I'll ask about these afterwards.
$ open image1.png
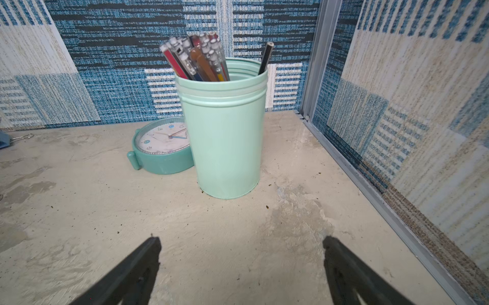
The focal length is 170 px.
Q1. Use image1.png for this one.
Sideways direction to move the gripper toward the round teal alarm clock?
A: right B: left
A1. B: left

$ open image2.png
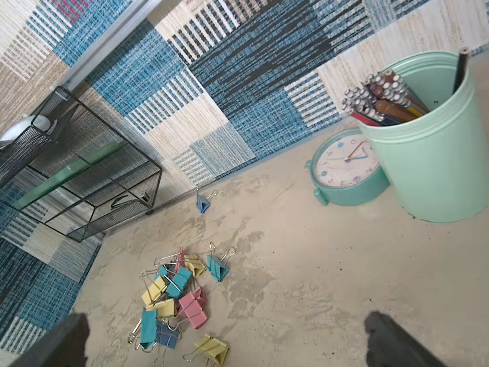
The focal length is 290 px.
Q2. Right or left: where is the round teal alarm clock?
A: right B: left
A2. A: right

